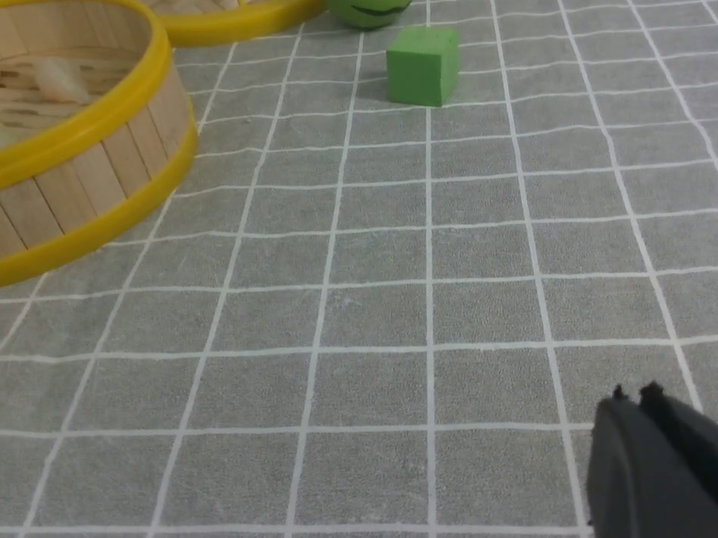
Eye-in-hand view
The depth of point (x=451, y=330) is 0.304 m.
The depth of point (x=658, y=348) is 0.284 m.
The depth of point (x=85, y=421) is 0.288 m.
The depth of point (x=36, y=93) is 0.458 m.
The depth of point (x=105, y=383) is 0.303 m.
